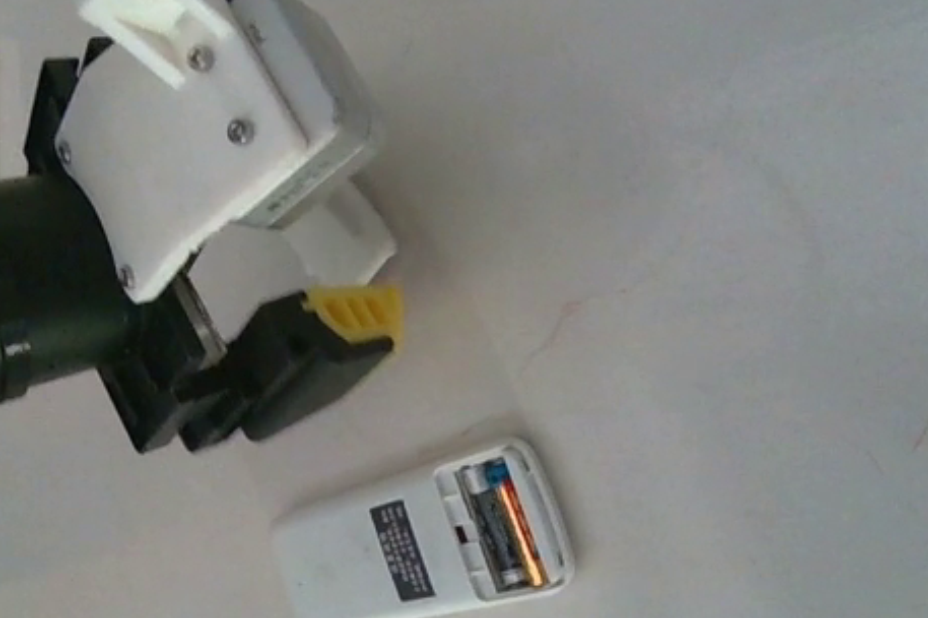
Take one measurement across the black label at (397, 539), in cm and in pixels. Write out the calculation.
Real size ~ 3.7 cm
Edge pixels: (384, 504), (418, 598)
Apparent size = sqrt((418 - 384)**2 + (598 - 504)**2) = 100 px
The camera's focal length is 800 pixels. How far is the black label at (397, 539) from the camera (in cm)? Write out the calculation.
Distance = focal length * real size / apparent size = 800 * 3.7 / 100 = 29.6 cm
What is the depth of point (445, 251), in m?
0.29
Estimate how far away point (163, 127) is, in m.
0.19
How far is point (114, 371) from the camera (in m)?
0.24
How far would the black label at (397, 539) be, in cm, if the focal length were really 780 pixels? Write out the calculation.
Distance = focal length * real size / apparent size = 780 * 3.7 / 100 = 28.9 cm
